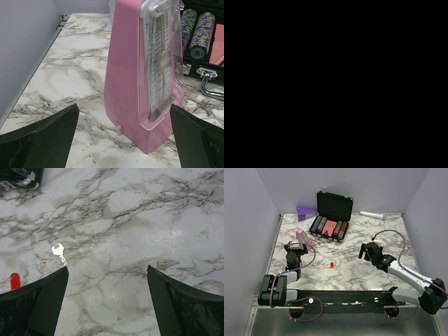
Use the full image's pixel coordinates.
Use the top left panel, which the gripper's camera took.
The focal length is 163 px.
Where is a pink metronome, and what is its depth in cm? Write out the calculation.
Position in the image: (124, 108)
Opposite edges: (106, 70), (182, 70)
Span in pixels = 182 - 106 = 76 px
Physical span ≈ 9.2 cm
Distance from the camera = focal length · physical span / span in pixels = 163 · 9.2 / 76 = 19.7 cm
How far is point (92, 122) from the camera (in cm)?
27.7
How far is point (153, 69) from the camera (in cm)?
16.2
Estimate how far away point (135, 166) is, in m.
0.23
